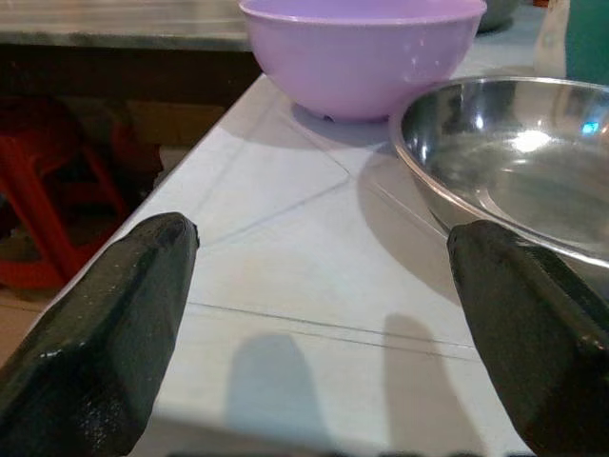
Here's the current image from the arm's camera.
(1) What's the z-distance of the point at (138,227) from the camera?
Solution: 3.3 inches
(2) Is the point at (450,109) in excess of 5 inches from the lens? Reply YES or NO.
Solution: YES
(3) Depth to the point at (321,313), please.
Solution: 5.5 inches
